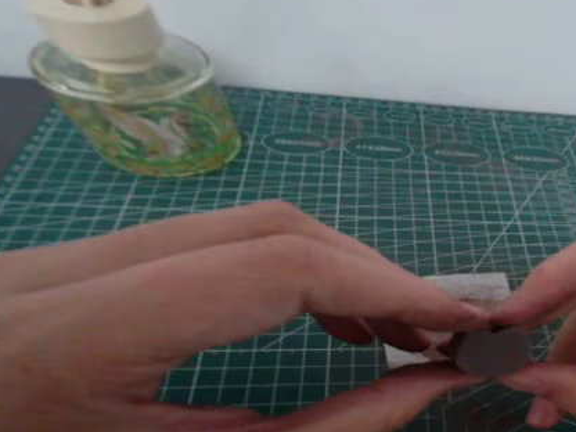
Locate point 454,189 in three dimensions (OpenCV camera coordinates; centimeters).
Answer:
(9.2, -2.5, 25.5)

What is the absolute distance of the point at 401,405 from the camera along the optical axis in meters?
0.093

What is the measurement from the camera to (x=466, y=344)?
3.77 inches

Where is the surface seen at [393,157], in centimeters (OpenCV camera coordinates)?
(6.2, -4.8, 28.2)

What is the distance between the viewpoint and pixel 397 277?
8.6 centimetres

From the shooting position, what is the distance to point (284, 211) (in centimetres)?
10.1

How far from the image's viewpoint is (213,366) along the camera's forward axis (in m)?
0.115

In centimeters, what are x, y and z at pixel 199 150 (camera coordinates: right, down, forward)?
(-3.9, -3.9, 26.9)

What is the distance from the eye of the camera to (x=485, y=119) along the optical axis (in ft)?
1.020

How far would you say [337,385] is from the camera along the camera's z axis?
107mm

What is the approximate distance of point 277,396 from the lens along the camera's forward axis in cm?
10.6

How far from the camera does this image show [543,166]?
0.266 m
